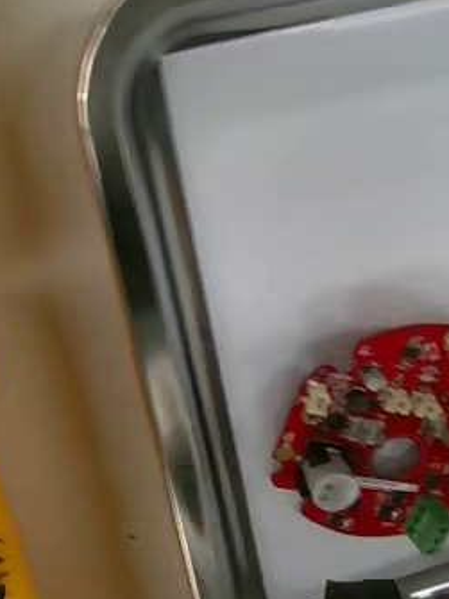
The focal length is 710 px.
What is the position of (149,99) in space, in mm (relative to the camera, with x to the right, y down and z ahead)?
(-22, -60, 207)

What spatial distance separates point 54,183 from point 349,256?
3.93 inches

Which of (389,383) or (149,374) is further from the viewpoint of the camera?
(389,383)

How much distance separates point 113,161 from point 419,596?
208 millimetres

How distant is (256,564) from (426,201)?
0.477 feet

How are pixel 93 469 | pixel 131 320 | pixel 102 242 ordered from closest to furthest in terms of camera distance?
pixel 131 320, pixel 102 242, pixel 93 469

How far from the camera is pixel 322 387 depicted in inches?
9.31

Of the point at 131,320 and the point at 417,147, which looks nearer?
the point at 131,320

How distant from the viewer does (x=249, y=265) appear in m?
0.232

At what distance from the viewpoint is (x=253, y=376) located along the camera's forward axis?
0.244 metres

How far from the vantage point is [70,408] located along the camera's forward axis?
238 mm

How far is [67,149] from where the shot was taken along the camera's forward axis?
21.3 cm

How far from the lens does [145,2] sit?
0.175 m

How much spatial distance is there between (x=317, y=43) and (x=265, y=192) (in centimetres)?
4.8

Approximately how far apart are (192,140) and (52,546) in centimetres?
15.2

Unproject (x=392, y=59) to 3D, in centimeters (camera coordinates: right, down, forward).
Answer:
(5.3, -7.6, 22.2)

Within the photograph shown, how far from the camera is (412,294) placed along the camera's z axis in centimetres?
24.8

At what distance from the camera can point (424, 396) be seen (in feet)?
0.802

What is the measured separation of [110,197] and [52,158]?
0.121ft

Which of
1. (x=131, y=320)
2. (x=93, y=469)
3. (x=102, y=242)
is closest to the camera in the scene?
(x=131, y=320)

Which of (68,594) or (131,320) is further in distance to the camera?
(68,594)

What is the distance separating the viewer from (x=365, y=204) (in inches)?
9.24

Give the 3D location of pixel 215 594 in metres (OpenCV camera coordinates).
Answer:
(-0.003, 0.098, 0.236)
